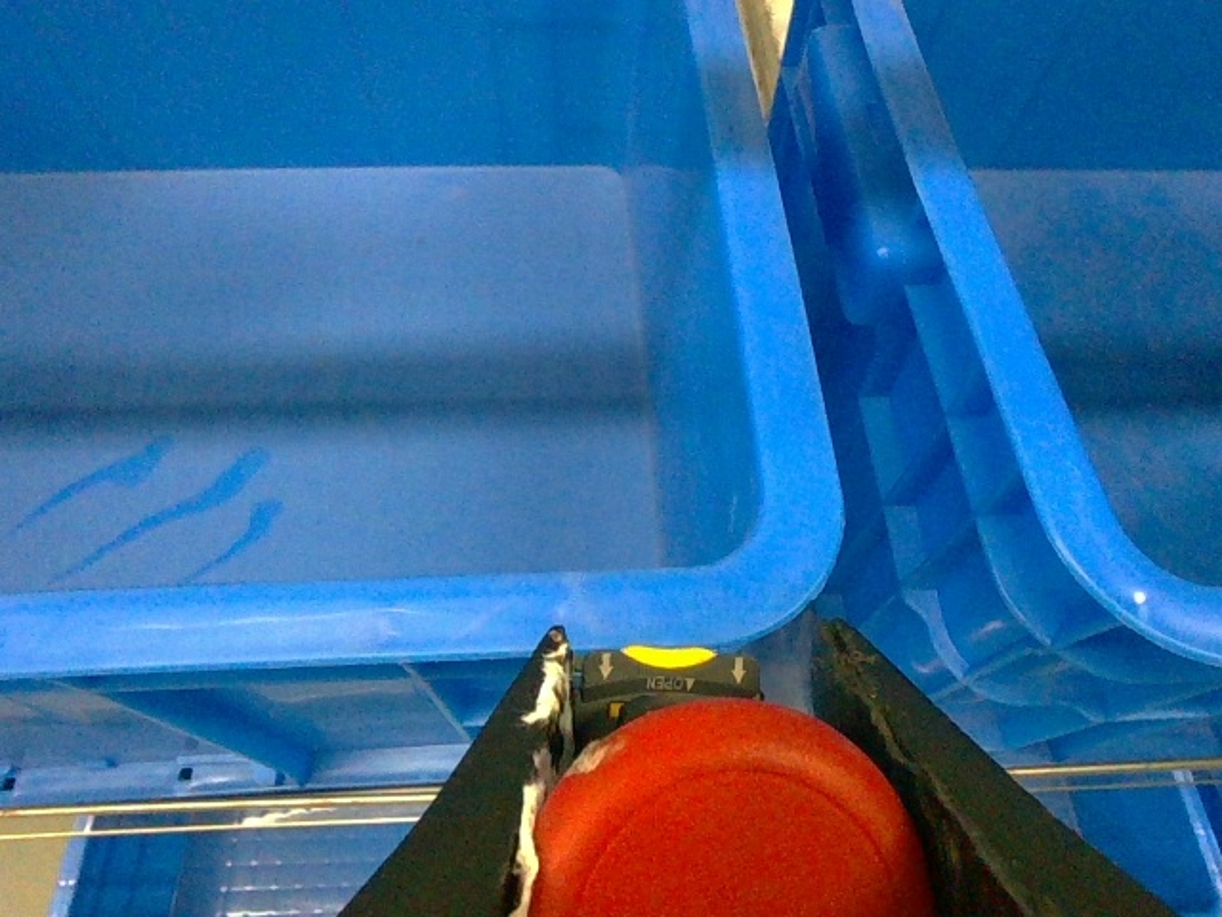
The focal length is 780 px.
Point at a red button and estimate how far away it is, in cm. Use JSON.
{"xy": [718, 807], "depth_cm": 6.5}
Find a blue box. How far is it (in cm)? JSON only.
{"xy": [409, 362], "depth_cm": 36.3}
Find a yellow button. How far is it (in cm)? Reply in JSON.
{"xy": [655, 658], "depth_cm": 9.4}
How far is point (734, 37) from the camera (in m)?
0.222
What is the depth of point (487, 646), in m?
0.137
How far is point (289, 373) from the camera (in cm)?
35.9
